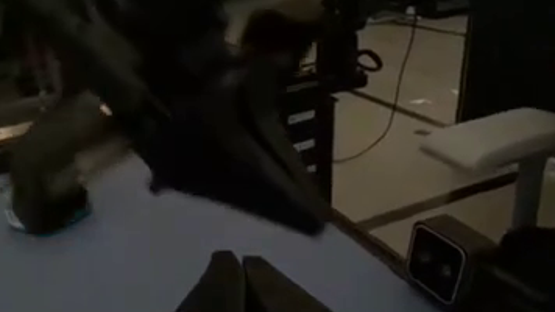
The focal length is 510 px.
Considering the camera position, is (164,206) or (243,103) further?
(164,206)

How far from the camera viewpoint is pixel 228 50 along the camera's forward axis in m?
0.23

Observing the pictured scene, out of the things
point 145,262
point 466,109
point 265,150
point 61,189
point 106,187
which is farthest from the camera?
point 466,109

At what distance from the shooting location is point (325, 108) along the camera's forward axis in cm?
78.5

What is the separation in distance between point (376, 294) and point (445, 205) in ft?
5.89

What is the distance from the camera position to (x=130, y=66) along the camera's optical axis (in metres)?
0.21

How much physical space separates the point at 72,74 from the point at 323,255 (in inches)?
10.36

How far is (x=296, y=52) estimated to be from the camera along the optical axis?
286 mm

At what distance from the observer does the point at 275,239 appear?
1.449 feet

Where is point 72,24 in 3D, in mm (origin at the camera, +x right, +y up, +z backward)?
(-90, 58, -216)

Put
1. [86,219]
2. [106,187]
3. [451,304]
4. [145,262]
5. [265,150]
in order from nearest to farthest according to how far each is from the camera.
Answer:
1. [265,150]
2. [451,304]
3. [145,262]
4. [86,219]
5. [106,187]

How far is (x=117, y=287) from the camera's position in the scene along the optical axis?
14.94 inches

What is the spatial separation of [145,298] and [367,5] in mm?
553

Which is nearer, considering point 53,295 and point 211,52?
point 211,52

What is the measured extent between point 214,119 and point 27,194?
3.26 inches

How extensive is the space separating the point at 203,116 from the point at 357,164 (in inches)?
87.91

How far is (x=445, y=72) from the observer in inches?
140.58

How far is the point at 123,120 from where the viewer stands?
0.21 metres

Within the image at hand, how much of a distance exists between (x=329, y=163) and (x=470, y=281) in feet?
1.54

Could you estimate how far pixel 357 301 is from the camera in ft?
1.20

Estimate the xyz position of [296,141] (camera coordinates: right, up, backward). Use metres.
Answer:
(0.026, 0.021, -0.777)

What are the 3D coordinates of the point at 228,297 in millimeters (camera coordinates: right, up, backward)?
(-8, -23, -81)

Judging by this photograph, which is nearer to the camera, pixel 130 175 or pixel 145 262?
pixel 145 262
